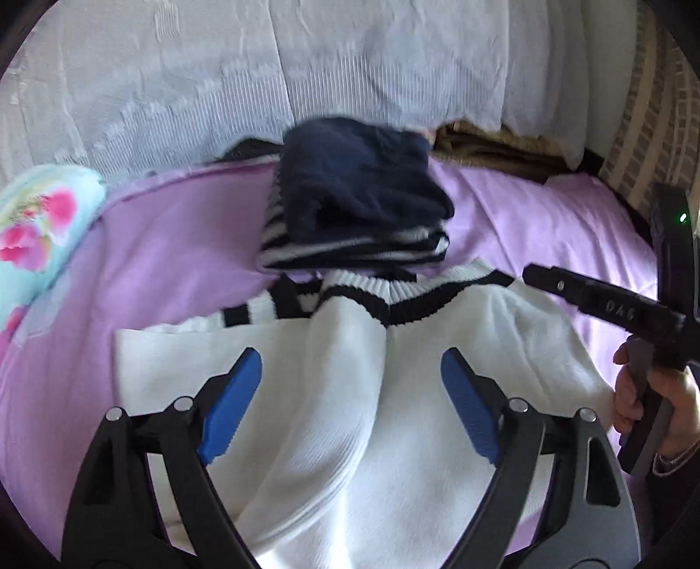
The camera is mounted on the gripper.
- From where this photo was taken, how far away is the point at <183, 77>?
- 0.324 m
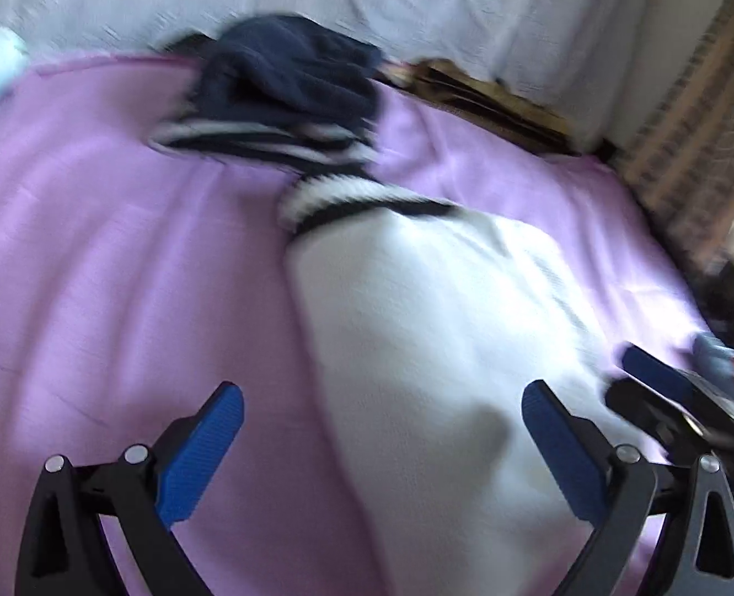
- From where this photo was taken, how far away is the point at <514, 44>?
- 0.471 m
